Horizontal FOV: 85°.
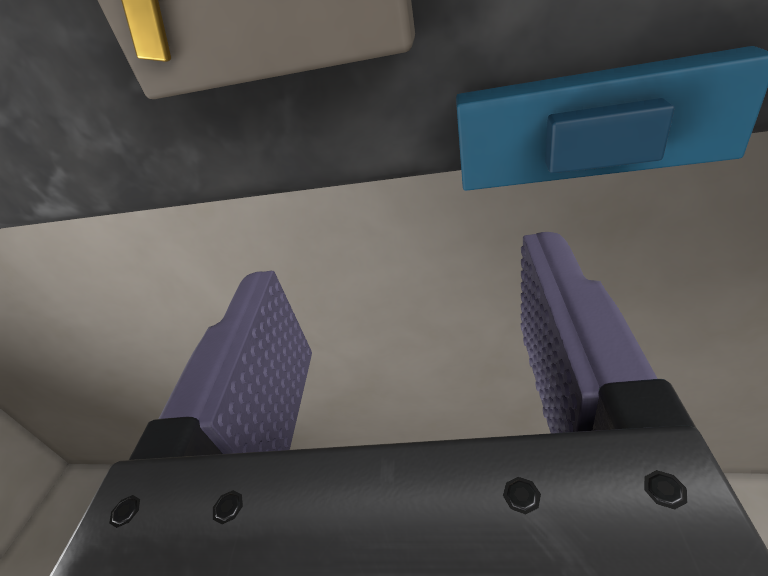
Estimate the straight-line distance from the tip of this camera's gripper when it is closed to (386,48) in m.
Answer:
0.154

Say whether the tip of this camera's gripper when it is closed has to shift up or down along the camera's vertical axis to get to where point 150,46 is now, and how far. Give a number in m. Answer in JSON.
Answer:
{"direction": "up", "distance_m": 0.133}

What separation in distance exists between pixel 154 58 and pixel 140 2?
25 mm

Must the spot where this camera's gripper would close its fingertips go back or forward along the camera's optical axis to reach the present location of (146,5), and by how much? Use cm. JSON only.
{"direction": "forward", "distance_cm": 8.1}

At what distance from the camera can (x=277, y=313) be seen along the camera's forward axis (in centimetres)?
12.2

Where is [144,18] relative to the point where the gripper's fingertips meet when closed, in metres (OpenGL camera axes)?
(-0.129, 0.142, -0.085)

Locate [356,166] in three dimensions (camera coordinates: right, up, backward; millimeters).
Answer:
(-19, 86, -298)

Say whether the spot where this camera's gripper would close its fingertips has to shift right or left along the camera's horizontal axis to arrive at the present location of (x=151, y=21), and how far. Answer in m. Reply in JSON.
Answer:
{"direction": "left", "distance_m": 0.126}

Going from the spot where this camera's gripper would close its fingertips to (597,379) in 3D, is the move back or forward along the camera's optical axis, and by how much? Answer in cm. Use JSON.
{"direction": "back", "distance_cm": 5.6}

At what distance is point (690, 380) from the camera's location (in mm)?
1413

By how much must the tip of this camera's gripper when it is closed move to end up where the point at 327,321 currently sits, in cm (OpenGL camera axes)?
(-19.8, -11.0, -129.6)

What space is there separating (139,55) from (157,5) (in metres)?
0.028

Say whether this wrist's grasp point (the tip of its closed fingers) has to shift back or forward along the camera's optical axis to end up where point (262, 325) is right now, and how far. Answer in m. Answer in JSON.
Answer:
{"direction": "back", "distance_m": 0.019}

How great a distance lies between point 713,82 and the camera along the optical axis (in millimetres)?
220

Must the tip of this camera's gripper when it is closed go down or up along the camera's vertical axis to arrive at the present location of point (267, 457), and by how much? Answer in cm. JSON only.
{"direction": "down", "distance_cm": 2.4}

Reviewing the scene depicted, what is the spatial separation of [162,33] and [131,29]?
1.6 cm

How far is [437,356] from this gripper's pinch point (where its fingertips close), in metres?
1.379

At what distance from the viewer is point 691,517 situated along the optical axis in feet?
0.167

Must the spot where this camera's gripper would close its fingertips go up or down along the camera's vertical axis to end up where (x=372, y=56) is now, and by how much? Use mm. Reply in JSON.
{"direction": "up", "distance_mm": 126}

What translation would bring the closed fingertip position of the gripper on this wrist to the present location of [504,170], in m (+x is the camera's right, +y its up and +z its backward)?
(0.069, 0.078, -0.132)
